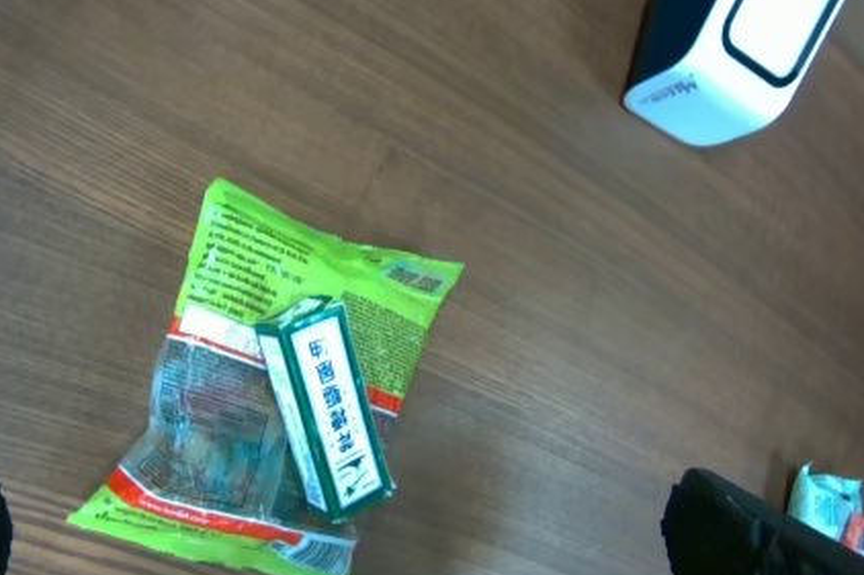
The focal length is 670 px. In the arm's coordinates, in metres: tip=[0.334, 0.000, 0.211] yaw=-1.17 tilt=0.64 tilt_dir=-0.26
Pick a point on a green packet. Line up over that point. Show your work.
Green packet: pixel (201, 496)
Where the gripper would land: (130, 359)
Gap right in the picture ≈ 0.026 m
Gap up in the picture ≈ -0.056 m
Picture right, in the arm's axes = (cos(yaw), sin(yaw)) = (cos(-1.17), sin(-1.17)) = (0.390, -0.921)
Picture up, in the arm's axes = (-sin(yaw), cos(yaw)) = (0.921, 0.390)
Move = gap right × picture right + gap up × picture up = 0.026 × (0.390, -0.921) + (-0.056) × (0.921, 0.390) = (-0.041, -0.046) m
Goal = tip + move = (0.334, 0.000) + (-0.041, -0.046) = (0.293, -0.046) m
Distance to move = √((-0.041)² + (-0.046)²) = 0.062 m
Lined up already (within 0.02 m)? 0.062 ≥ 0.02, so no
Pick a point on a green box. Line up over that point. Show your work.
Green box: pixel (306, 340)
Where the gripper would land: (130, 359)
Gap right in the picture ≈ 0.066 m
Gap up in the picture ≈ 0.011 m
Picture right, in the arm's axes = (cos(yaw), sin(yaw)) = (cos(-1.17), sin(-1.17)) = (0.390, -0.921)
Picture up, in the arm's axes = (-sin(yaw), cos(yaw)) = (0.921, 0.390)
Move = gap right × picture right + gap up × picture up = 0.066 × (0.390, -0.921) + 0.011 × (0.921, 0.390) = (0.036, -0.056) m
Goal = tip + move = (0.334, 0.000) + (0.036, -0.056) = (0.370, -0.056) m
Distance to move = √(0.036² + (-0.056)²) = 0.067 m
Lined up already (within 0.02 m)? 0.067 ≥ 0.02, so no
